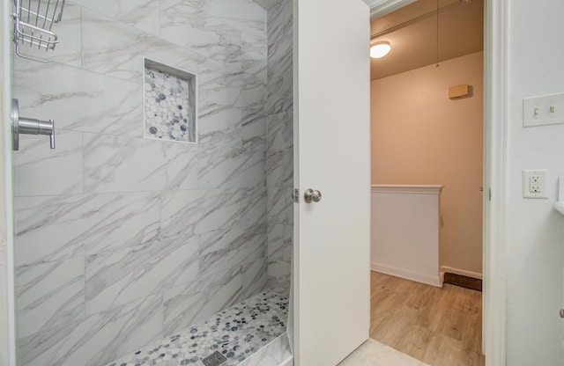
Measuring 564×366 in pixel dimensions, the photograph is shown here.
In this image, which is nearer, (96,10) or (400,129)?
(96,10)

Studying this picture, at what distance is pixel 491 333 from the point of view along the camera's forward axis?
1128 millimetres

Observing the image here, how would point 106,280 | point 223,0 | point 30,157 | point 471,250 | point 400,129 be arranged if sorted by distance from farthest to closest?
1. point 400,129
2. point 471,250
3. point 223,0
4. point 106,280
5. point 30,157

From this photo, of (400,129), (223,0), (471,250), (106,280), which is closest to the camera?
(106,280)

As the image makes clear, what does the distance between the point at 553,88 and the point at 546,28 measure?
0.85ft

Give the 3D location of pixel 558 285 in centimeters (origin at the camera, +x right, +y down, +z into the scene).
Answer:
(115, 43, 102)

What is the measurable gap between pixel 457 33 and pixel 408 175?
5.27 feet

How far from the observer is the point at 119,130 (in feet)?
4.28

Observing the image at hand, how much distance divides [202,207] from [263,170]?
639 millimetres

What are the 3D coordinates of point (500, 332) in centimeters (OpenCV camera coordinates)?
(99, 68, 110)

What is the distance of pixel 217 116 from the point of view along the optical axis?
1771 mm

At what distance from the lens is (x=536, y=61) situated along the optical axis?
1.04 metres

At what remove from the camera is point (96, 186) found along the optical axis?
1.24 metres

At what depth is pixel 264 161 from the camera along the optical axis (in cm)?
212

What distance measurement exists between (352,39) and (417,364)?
1879 mm

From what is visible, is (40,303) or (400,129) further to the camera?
(400,129)

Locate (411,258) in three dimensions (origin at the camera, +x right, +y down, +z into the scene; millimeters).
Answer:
(1328, 775, 2504)

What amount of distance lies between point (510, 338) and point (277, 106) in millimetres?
1970

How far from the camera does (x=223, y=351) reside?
136 centimetres

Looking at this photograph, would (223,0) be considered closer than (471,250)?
Yes

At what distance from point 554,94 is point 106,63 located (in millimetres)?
2063

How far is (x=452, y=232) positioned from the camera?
113 inches

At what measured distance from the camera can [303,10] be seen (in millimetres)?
1127
